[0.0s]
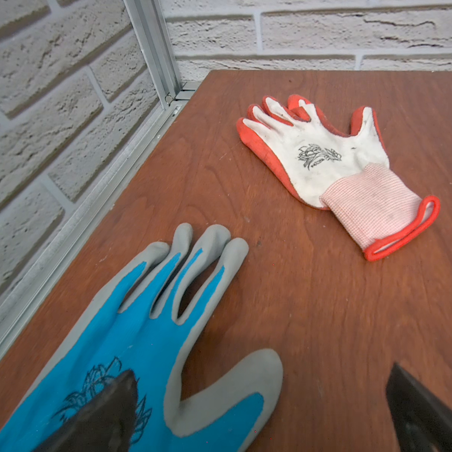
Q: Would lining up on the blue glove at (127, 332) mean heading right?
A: Nope
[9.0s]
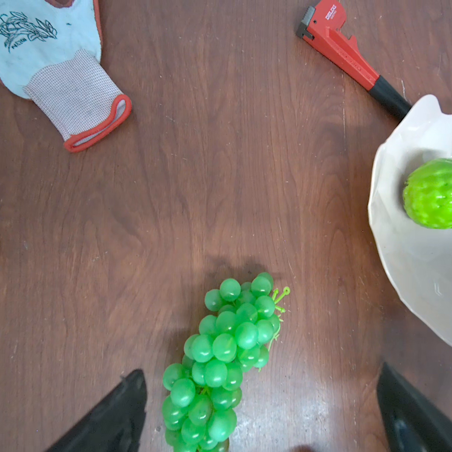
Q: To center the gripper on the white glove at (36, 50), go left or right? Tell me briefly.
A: Left, that's it.
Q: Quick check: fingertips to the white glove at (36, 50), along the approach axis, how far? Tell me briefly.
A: The white glove at (36, 50): 21.3 cm.
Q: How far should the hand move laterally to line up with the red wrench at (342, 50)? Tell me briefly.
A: That's 10.3 cm to the right.
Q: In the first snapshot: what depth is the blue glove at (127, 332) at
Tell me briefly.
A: About 14.8 cm.
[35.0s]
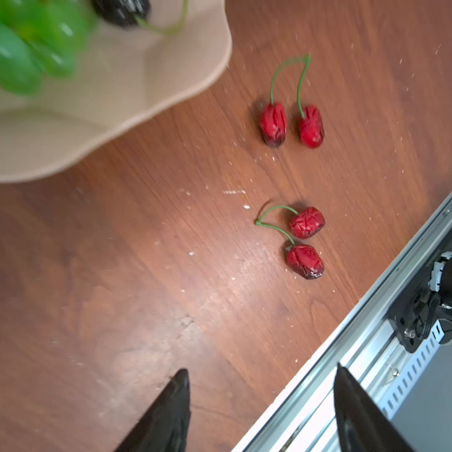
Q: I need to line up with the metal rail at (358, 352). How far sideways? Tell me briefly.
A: 11.2 cm to the right to line up with the metal rail at (358, 352).
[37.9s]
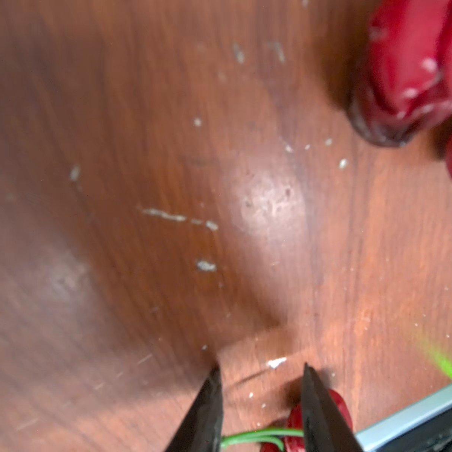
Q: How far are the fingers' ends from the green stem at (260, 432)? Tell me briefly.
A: About 4.6 cm straight-line.
